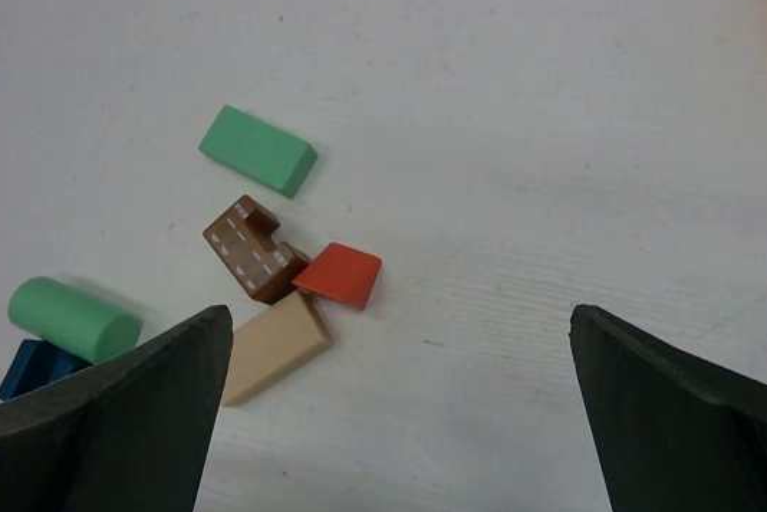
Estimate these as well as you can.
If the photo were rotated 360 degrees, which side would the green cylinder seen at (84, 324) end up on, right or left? Left
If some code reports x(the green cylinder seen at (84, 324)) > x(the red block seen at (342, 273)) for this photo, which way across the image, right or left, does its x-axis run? Left
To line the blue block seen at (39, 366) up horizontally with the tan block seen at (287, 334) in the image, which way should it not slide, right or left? Left
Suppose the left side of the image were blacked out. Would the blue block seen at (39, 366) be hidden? Yes
